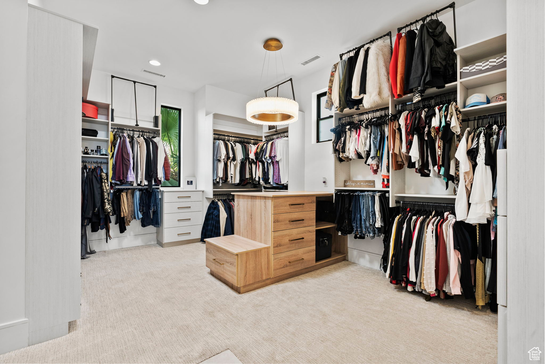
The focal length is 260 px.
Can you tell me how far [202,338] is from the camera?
1758 millimetres

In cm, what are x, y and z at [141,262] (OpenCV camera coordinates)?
(-171, 105, 345)

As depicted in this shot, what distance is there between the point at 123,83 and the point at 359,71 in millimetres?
3689

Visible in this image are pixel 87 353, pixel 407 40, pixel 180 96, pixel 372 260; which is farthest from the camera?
pixel 180 96

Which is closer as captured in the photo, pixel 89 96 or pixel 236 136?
pixel 89 96

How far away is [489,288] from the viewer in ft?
6.63

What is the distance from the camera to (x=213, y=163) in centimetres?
462

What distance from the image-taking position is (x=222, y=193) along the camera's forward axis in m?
4.78

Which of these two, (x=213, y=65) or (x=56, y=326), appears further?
(x=213, y=65)

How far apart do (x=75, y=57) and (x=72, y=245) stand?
1.25 m

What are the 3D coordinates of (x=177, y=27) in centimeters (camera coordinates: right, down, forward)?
(-107, -175, 299)

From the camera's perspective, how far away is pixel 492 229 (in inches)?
78.5

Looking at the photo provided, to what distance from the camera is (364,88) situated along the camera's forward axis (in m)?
2.85

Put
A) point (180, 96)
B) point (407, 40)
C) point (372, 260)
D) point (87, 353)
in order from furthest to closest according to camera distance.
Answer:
point (180, 96) → point (372, 260) → point (407, 40) → point (87, 353)

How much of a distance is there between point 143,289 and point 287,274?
56.6 inches

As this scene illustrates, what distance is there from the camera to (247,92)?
200 inches

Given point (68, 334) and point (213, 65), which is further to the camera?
point (213, 65)

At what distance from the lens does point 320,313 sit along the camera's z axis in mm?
2105

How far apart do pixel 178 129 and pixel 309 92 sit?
2497mm

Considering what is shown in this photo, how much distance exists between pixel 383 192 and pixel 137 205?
3.54m

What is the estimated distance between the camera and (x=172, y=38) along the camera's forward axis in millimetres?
3230

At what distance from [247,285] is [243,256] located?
278 mm

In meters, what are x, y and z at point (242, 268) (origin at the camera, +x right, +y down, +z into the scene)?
(-0.28, 0.81, 2.48)
